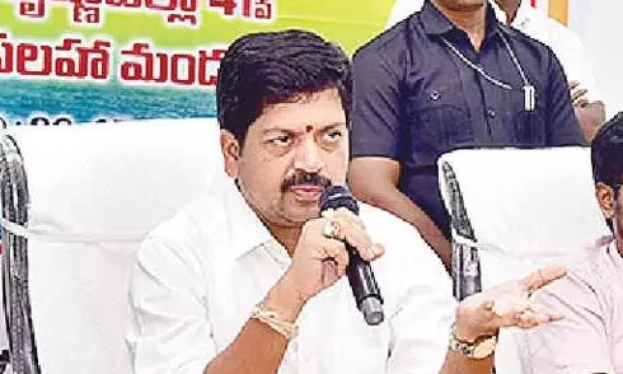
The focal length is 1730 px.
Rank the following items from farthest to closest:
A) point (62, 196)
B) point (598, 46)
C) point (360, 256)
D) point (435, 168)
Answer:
point (598, 46), point (435, 168), point (62, 196), point (360, 256)

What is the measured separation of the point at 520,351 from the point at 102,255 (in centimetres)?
79

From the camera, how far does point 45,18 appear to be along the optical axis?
403 cm

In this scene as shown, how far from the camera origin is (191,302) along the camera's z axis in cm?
244

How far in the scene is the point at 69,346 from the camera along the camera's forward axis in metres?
2.81

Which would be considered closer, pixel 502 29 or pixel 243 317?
pixel 243 317

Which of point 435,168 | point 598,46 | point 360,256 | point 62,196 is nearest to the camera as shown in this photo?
point 360,256

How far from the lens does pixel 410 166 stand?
3.63 meters

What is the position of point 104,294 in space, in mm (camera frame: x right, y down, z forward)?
(-336, 175, 2843)

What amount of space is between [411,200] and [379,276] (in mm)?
1034

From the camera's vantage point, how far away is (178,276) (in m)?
2.46

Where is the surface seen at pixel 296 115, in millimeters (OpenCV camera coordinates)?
(-20, -100, 2420)

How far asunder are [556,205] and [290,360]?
3.08ft

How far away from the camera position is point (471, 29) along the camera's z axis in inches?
146

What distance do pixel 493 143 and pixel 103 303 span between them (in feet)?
3.72

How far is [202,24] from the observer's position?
4.20 meters

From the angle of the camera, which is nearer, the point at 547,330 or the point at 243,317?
the point at 243,317

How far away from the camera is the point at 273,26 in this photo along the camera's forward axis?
14.1ft

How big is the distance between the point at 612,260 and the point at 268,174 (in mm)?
916

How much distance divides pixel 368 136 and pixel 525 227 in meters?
0.50

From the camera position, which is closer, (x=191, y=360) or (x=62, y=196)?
(x=191, y=360)

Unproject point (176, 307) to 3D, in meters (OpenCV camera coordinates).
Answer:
(-0.19, 0.17, 2.43)

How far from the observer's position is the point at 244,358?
222 cm
